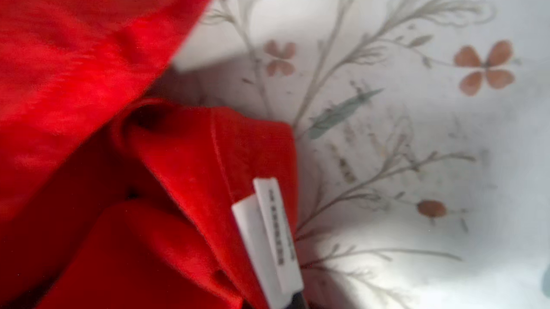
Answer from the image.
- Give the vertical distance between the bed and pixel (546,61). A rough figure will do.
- ~0 cm.
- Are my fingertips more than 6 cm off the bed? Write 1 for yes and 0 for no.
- 0.
